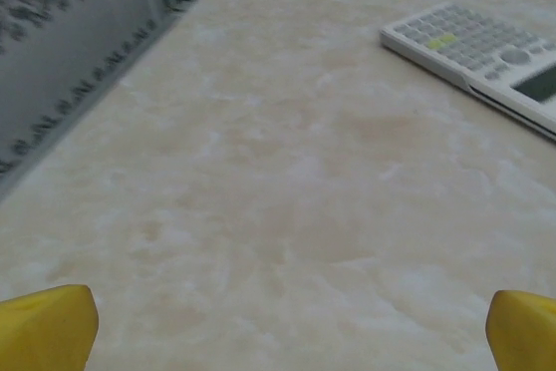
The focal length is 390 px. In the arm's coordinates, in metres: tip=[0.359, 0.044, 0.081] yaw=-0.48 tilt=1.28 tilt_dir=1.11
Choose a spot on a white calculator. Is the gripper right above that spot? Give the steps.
White calculator: pixel (544, 83)
Spot straight below the gripper: below the image
Offset right in the image ≈ 0.156 m
Offset up in the image ≈ 0.170 m
Image right, in the arm's axes = (cos(yaw), sin(yaw)) = (cos(-0.48), sin(-0.48)) = (0.887, -0.462)
Image up, in the arm's axes = (-sin(yaw), cos(yaw)) = (0.462, 0.887)
Move = offset right * image right + offset up * image up = 0.156 * (0.887, -0.462) + 0.170 * (0.462, 0.887) = (0.217, 0.079) m
New position = tip + move = (0.359, 0.044) + (0.217, 0.079) = (0.576, 0.123) m
Distance to move = sqrt(0.217^2 + 0.079^2) = 0.231 m
Lined up (within 0.02 m)? 0.231 >= 0.02, so no
